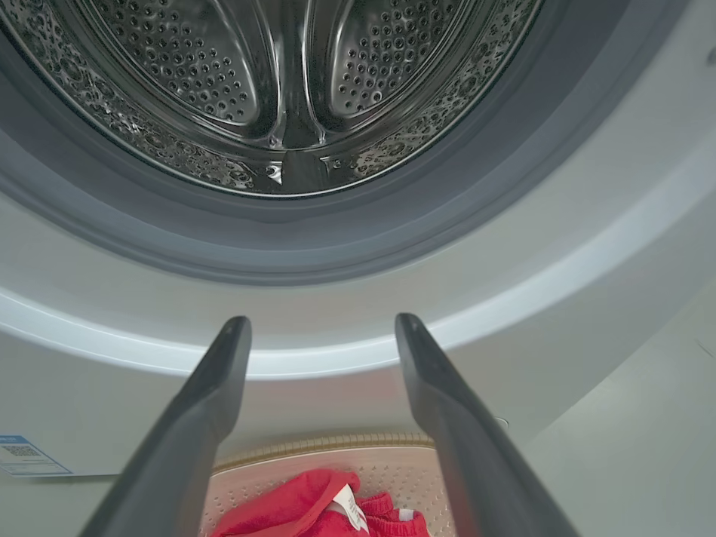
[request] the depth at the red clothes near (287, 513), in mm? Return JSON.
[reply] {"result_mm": 265}
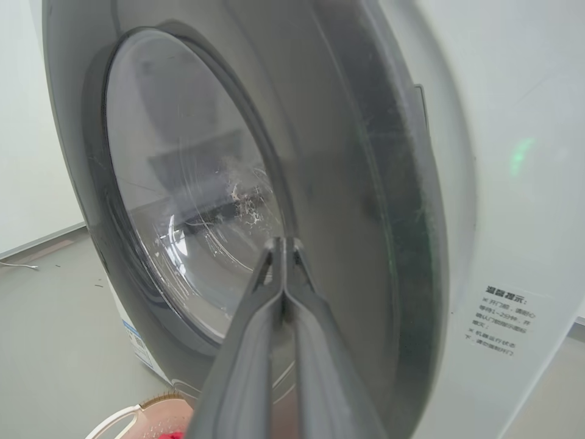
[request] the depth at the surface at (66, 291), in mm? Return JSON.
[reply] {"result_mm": 759}
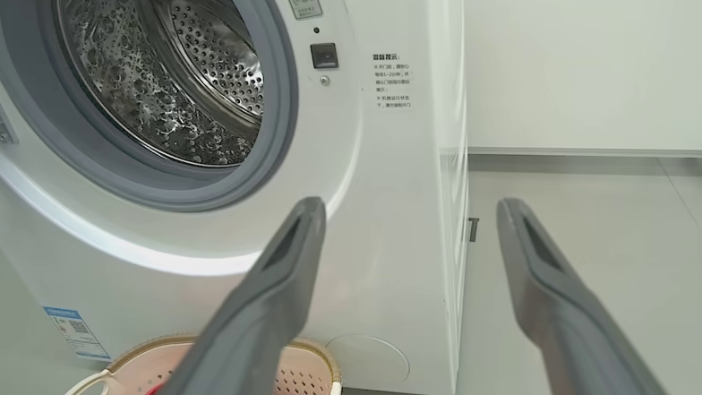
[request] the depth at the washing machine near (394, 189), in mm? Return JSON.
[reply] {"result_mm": 388}
